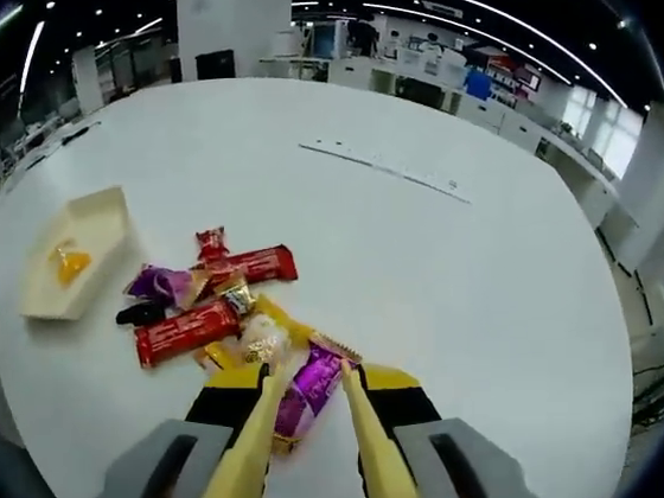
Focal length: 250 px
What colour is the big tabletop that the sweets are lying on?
White
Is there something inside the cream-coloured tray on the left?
Yes, there is a small orange-yellow item in the tray.
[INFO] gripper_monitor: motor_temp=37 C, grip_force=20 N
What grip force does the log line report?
20 N
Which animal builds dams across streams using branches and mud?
The beaver
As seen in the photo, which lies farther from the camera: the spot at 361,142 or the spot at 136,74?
the spot at 136,74
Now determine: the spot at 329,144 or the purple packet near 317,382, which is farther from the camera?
the spot at 329,144
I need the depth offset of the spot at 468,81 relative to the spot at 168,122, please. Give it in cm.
108.5 cm
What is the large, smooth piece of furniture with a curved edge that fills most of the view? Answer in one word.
Table
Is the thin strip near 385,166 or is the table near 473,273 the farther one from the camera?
the thin strip
